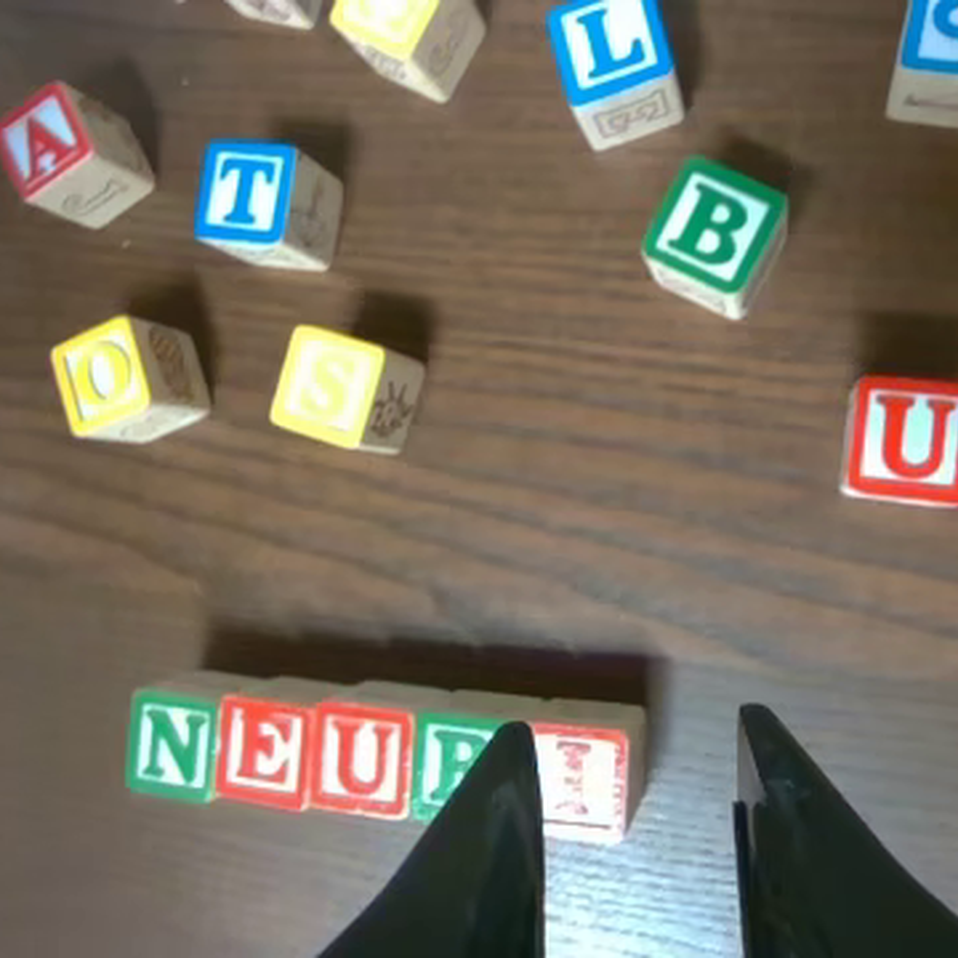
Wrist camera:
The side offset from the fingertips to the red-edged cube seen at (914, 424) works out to 0.075 metres to the right.
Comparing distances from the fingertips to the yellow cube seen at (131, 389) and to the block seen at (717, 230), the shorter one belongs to the block.
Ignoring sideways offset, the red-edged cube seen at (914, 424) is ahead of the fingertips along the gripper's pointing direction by 0.131 metres.
